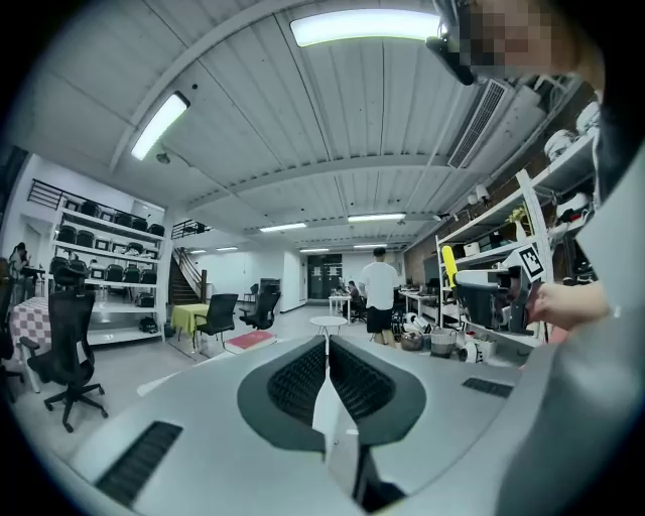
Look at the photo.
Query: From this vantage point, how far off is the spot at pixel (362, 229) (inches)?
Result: 192.6 in
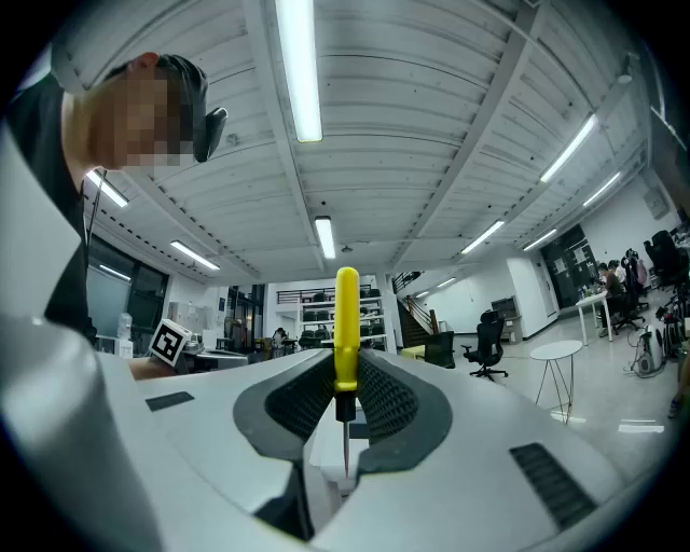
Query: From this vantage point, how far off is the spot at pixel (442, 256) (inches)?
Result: 175.2 in
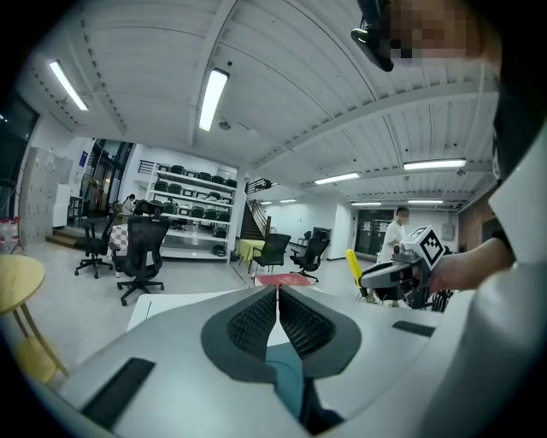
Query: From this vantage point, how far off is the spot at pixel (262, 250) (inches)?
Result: 86.2 in
